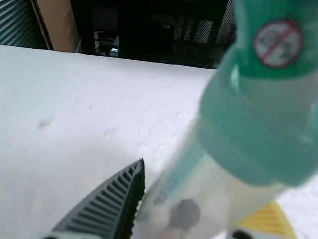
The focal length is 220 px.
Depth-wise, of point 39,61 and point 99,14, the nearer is point 39,61.
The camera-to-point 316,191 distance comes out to 29.7 cm.
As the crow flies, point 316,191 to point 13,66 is 51.4 cm.
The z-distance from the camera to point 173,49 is 61.7 cm.
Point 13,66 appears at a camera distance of 39.8 cm.
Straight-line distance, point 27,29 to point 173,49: 58.8 cm.
